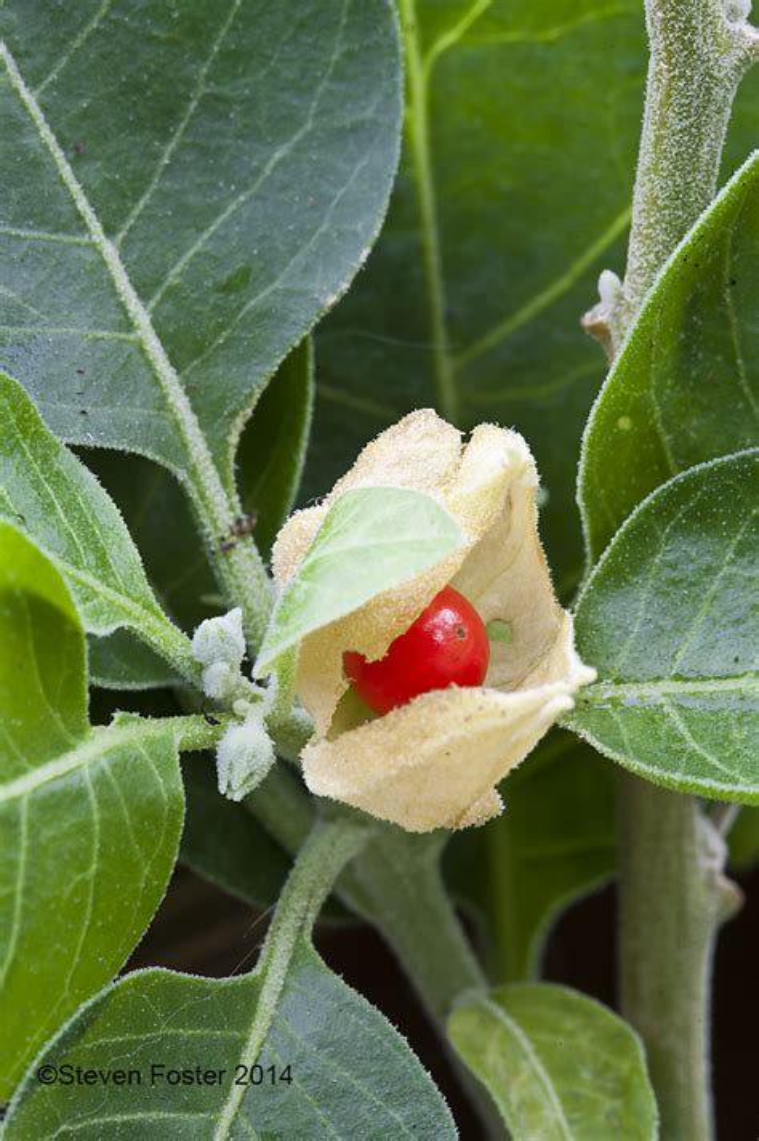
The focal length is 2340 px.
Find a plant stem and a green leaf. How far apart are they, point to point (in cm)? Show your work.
Plant stem: at (393, 911), depth ≈ 12.9 cm
Green leaf: at (176, 521), depth ≈ 13.1 cm
Offset across the image ≈ 2.5 cm
Depth offset = 13.1 - 12.9 = 0.2 cm
Straight-line distance = sqrt(offset across the image^2 + depth offset^2) = sqrt(2.5^2 + 0.2^2) = 2.5 cm
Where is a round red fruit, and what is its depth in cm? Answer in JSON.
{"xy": [425, 656], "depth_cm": 10.0}
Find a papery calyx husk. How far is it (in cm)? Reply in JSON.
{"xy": [501, 587], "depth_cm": 10.6}
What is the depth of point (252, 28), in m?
0.119
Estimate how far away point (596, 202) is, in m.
0.136
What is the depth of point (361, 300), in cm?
13.8
